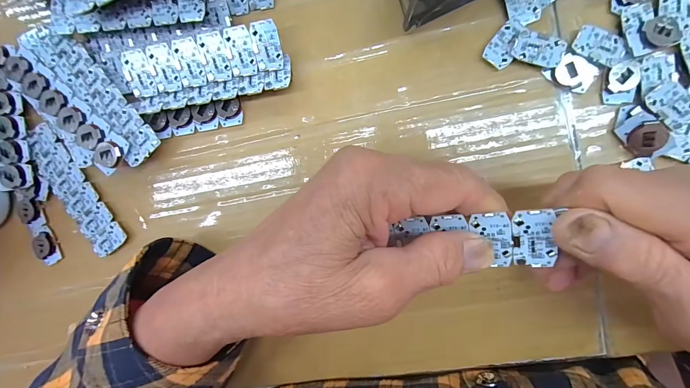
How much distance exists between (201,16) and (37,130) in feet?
0.515

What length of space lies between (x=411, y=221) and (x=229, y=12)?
18.5 centimetres

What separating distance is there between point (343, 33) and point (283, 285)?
17.4 centimetres

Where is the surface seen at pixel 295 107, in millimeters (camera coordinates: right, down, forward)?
(-34, -60, 214)

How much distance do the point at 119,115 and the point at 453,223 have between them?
0.230 metres

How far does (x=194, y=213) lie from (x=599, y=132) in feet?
0.925

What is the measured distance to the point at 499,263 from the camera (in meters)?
0.151

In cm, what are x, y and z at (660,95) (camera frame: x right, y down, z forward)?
(18.5, -5.8, 18.1)

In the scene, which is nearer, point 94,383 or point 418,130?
point 94,383

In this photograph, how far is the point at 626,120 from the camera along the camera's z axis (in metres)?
0.188

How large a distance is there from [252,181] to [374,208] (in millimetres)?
135

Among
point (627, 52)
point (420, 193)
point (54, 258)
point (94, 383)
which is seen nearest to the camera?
point (420, 193)

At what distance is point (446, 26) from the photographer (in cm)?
20.1

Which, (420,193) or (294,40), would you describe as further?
(294,40)

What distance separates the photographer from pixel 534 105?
0.652ft

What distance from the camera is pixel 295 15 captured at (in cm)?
21.1

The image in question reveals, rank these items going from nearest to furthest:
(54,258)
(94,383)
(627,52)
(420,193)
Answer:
(420,193)
(94,383)
(627,52)
(54,258)

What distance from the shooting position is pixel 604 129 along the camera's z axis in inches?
7.68

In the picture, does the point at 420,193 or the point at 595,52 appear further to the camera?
the point at 595,52

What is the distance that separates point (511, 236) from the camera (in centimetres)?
14.3

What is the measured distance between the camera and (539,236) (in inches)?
5.50

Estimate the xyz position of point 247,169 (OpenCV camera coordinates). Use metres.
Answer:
(-0.071, -0.018, 0.223)

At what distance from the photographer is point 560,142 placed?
0.653ft
